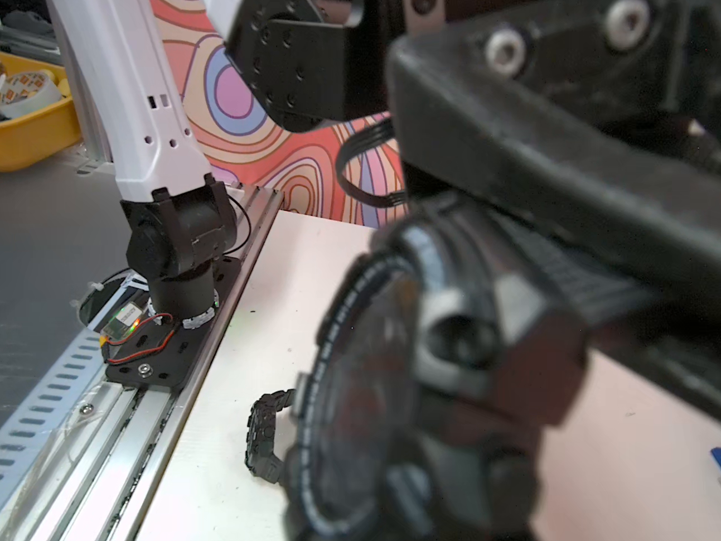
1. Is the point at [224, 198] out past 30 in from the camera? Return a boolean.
false
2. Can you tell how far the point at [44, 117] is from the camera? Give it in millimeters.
584 mm.
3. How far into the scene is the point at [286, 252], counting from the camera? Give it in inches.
Estimated at 22.0 in.
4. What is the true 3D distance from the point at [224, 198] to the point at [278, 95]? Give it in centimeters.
Just about 19.8 cm.
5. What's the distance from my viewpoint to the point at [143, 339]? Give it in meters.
0.389 m.
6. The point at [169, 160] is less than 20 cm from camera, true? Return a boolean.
false
